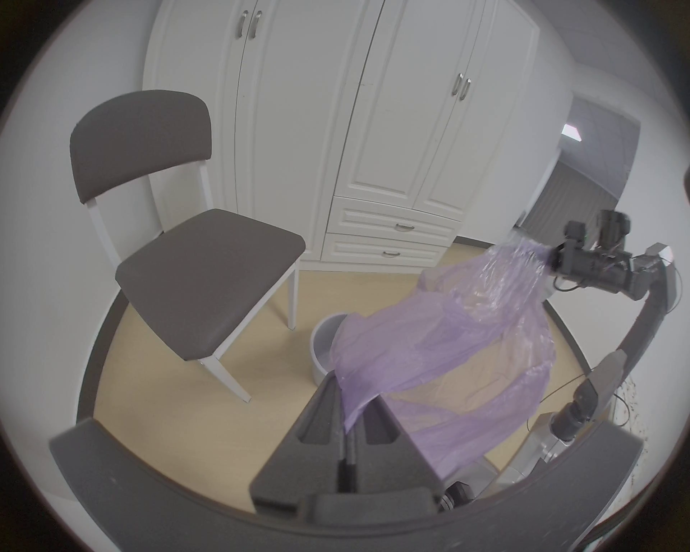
Operator: Straight-line distance, pixel [263, 141] to pixel [358, 221]?
A: 4.7 inches B: 20.8 inches C: 9.9 inches D: 2.2 inches
Robot: B
Operator: Tell me if pixel [187, 261] is beyond 6 inches from the camera.
A: Yes B: No
Robot: A
Operator: How far into the scene is pixel [389, 210], counting from the camera?
A: 33.3 inches B: 20.6 inches
Robot: A
Operator: For this image, determine the depth of pixel [263, 141].
A: 65.6 inches B: 45.0 inches C: 21.1 inches D: 30.8 inches
Robot: C
